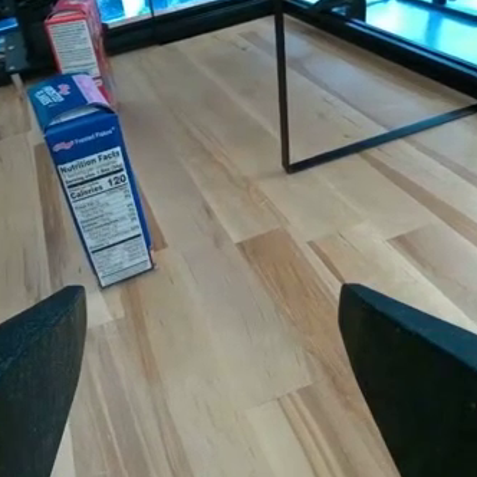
left or right from the fingertips to the blue box near (76,117)	left
side shift to align with the red box near (73,20)	left 0.106 m
the red box near (73,20) camera range	0.433 m
sensor-to-blue box near (76,117) distance	0.248 m
